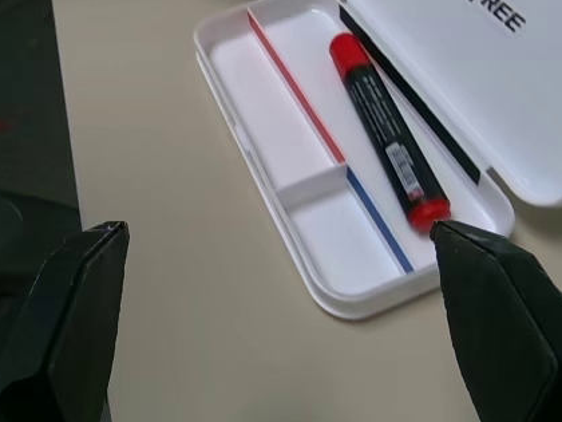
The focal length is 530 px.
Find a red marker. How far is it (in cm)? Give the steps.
Position in the image: (384, 130)
Endpoints: (372, 141), (404, 124)
Apparent size = √((404 − 372)² + (141 − 124)²) = 36 px
True size ≈ 1.6 cm
Distance from the camera = focal length × true size ÷ apparent size = 530 × 1.6 ÷ 36 = 23.6 cm
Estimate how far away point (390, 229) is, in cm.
21.7
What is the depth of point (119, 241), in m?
0.119
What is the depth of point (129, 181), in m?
0.269
